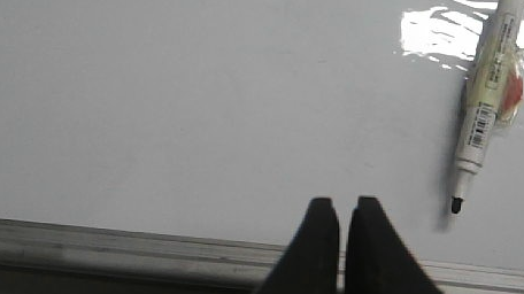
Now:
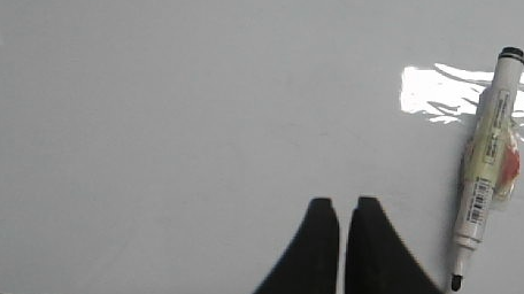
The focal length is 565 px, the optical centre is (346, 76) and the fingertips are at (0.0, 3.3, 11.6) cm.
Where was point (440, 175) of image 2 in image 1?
[441, 102]
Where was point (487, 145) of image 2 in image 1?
[491, 70]
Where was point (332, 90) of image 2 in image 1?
[330, 18]
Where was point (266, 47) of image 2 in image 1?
out of view
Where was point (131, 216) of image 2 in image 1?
[128, 143]
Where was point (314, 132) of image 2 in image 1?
[311, 60]
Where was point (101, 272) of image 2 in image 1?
[101, 197]
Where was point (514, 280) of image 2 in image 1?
[514, 203]
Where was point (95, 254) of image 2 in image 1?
[93, 179]
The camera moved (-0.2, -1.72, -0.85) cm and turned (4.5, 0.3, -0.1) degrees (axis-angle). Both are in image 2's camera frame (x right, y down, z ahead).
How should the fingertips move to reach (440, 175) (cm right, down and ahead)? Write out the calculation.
Match in image 1: (441, 102)
Lens distortion: small
With the camera's turn undone = (441, 102) rotated by (-4.5, -0.3, 0.1) degrees = (439, 147)
Shift in y = 147 − 175 = -28 px
Pixels from centre = 147 − 76 = 71 px
Depth = (focal length × move down − pixels from centre × move ahead) ÷ shift = (565 × (-1.72) − 71 × (-0.85)) ÷ (-28) = (-971.8 − (-60.35)) ÷ (-28) = -911.45 ÷ (-28) = 32.6 cm
Right of the camera = (x − centre x) × depth ÷ focal length = (440 − 346) × 32.6 ÷ 565 = 5.4 cm
Down from the camera = (y − centre y) × depth ÷ focal length = (175 − 76) × 32.6 ÷ 565 = 5.7 cm
Offset = (right, down, depth) − fingertips = (5.4, 5.7, 32.6) − (0.0, 3.3, 11.6) = (5.4, 2.4, 21.0) cm
Would closing now pinch that exact spot? no
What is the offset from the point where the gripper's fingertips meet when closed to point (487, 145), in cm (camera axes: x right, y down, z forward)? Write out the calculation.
Match in image 1: (491, 70)
Lens distortion: small
With the camera's turn undone = (491, 70) rotated by (-4.5, -0.3, 0.1) degrees = (488, 115)
Shift in y = 115 − 145 = -30 px
Pixels from centre = 115 − 76 = 39 px
Depth = (focal length × move down − pixels from centre × move ahead) ÷ shift = (565 × (-1.72) − 39 × (-0.85)) ÷ (-30) = (-971.8 − (-33.15)) ÷ (-30) = -938.65 ÷ (-30) = 31.3 cm
Right of the camera = (x − centre x) × depth ÷ focal length = (487 − 346) × 31.3 ÷ 565 = 7.8 cm
Down from the camera = (y − centre y) × depth ÷ focal length = (145 − 76) × 31.3 ÷ 565 = 3.8 cm
Offset = (right, down, depth) − fingertips = (7.8, 3.8, 31.3) − (0.0, 3.3, 11.6) = (7.8, 0.5, 19.7) cm
Would closing now pinch that exact spot? no
